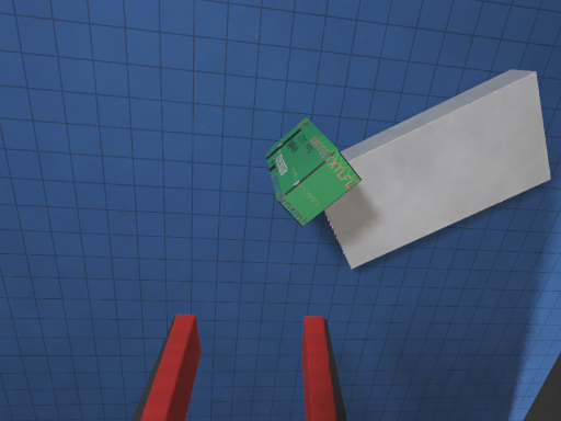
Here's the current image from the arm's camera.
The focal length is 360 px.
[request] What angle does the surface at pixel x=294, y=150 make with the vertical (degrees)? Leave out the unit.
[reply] 0
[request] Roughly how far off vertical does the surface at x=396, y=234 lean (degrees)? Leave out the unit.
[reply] 90
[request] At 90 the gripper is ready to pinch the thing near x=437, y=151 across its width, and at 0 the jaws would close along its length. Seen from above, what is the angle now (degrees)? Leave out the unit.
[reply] 26
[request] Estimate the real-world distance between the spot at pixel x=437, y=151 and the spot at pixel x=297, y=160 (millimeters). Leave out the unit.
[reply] 131
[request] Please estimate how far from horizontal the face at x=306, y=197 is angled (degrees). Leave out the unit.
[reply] 0
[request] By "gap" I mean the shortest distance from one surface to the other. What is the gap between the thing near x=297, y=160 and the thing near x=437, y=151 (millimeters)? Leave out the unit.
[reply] 10
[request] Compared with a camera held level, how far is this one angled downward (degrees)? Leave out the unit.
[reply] 65
